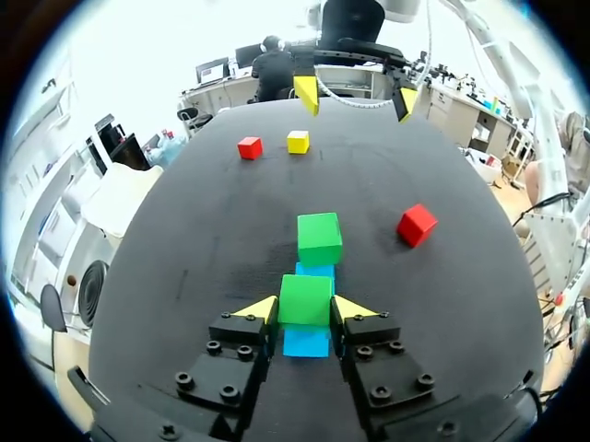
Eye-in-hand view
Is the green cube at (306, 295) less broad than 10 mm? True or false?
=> False.
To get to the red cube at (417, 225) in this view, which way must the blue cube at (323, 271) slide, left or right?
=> Right.
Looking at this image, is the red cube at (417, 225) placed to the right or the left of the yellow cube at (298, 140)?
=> Right.
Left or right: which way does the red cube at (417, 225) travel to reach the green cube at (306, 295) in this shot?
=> Left.
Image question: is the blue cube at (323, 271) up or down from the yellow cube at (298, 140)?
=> Down.
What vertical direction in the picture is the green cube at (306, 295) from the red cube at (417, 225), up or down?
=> Down.
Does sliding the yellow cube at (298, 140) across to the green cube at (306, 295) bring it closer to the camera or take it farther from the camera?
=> Closer.
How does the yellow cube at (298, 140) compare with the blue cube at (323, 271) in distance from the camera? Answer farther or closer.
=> Farther.
